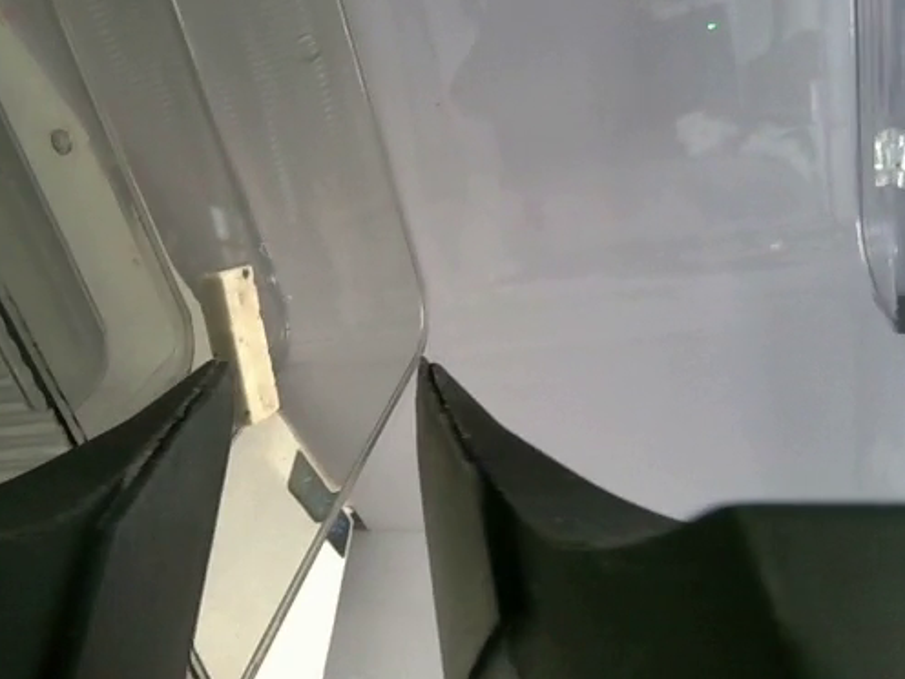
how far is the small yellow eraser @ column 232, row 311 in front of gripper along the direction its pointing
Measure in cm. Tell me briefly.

Roughly 7.3 centimetres.

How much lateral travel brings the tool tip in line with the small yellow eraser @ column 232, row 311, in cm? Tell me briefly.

Should be 3.6 centimetres left.

